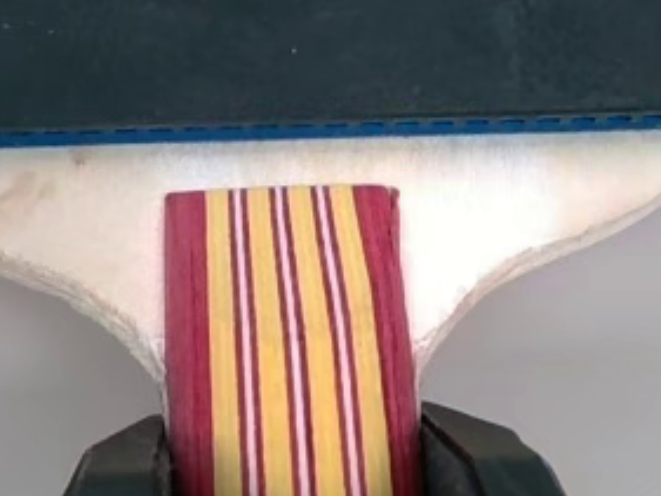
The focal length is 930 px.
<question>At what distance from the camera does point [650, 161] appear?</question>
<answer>11.4 centimetres.</answer>
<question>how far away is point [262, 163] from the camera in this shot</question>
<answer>10.5 centimetres.</answer>
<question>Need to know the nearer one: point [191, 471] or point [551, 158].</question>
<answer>Point [191, 471].</answer>
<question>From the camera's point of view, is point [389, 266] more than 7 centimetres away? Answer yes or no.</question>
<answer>Yes.</answer>
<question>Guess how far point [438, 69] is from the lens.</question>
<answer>11.3 centimetres.</answer>
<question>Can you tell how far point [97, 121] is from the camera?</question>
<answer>10.6 centimetres.</answer>
